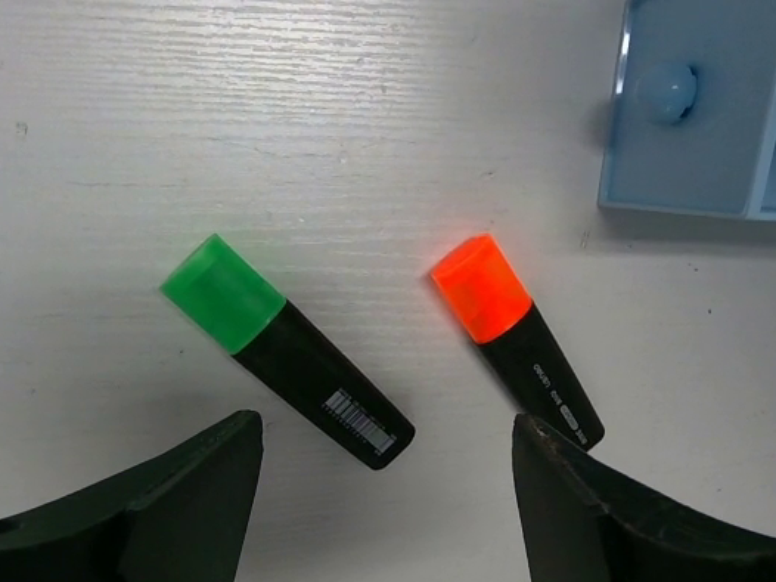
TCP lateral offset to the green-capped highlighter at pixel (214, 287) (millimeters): 56 left
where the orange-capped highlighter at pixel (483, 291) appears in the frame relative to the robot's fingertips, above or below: above
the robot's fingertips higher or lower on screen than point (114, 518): higher
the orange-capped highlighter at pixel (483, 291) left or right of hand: right
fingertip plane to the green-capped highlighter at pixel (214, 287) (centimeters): 5.4
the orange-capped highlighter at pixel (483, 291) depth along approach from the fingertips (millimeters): 70
